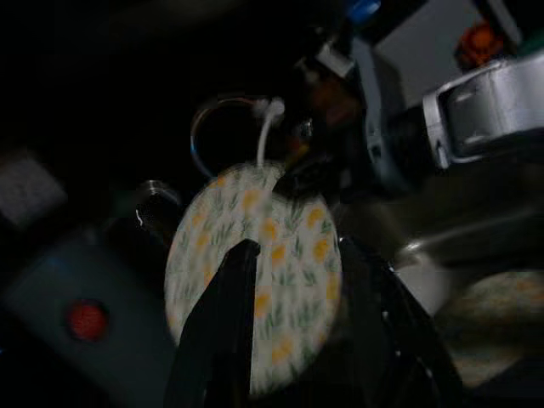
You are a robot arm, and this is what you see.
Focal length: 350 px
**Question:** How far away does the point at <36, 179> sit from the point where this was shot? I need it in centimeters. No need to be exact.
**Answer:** The depth is 50 cm.

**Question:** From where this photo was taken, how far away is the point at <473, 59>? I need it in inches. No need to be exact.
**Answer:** Its depth is about 24 in.

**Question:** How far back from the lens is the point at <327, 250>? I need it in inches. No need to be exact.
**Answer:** About 10 in.

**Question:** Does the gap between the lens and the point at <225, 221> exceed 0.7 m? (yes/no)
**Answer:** No

